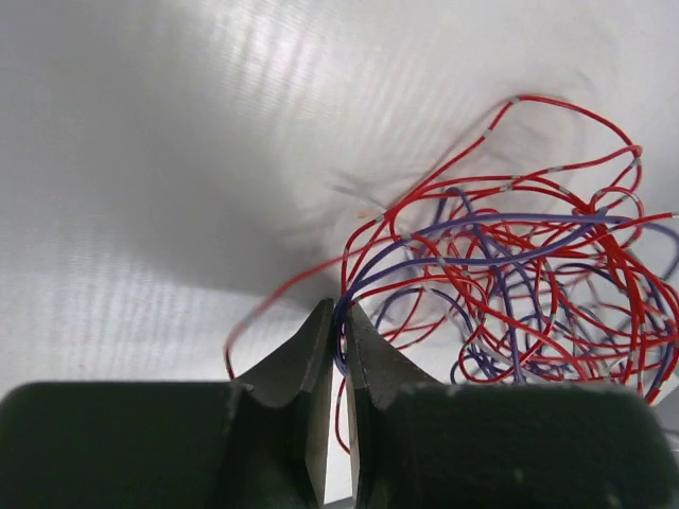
Q1. For my depth test, please say which of the surface at (444, 323) and the surface at (449, 51) is the farther object.
[a] the surface at (449, 51) [b] the surface at (444, 323)
A1. [b] the surface at (444, 323)

Q2. Which sits closer to the camera, the surface at (402, 220) or the surface at (35, 229), in this frame?
[a] the surface at (402, 220) [b] the surface at (35, 229)
A2. [b] the surface at (35, 229)

Q3. How far is the surface at (178, 230) from me, looking through this camera?
[a] 2.4 inches [b] 4.3 inches
A3. [b] 4.3 inches

Q4. What's the distance from my viewpoint to the surface at (53, 48)?
[a] 1.5 inches [b] 3.0 inches
A4. [b] 3.0 inches

